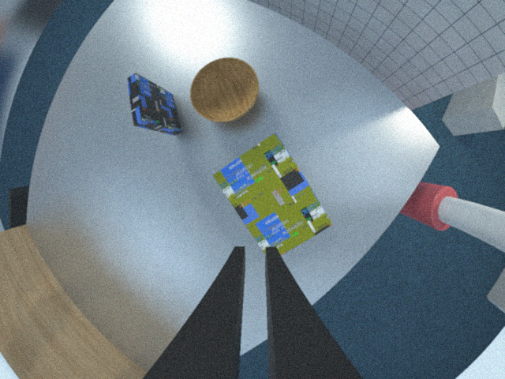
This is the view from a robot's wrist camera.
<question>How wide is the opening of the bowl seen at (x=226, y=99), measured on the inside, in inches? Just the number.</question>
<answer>4.1</answer>
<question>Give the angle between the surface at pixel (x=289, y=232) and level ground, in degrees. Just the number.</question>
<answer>0</answer>
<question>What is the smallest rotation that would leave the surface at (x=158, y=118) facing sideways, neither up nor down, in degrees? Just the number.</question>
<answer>0</answer>
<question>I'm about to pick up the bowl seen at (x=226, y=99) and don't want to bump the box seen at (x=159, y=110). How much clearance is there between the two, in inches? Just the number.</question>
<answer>2.0</answer>
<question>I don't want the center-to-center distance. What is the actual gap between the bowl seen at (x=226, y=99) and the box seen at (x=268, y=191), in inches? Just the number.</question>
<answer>1.9</answer>
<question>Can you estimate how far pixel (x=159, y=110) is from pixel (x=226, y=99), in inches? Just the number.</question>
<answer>4.5</answer>
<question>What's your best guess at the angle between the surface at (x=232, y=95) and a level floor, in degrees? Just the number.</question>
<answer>0</answer>
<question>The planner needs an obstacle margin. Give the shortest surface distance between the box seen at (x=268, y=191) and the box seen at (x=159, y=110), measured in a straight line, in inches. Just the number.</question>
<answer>4.1</answer>
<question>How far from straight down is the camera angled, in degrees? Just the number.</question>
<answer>10</answer>
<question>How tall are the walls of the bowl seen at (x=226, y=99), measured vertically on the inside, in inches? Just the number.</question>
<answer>1.8</answer>
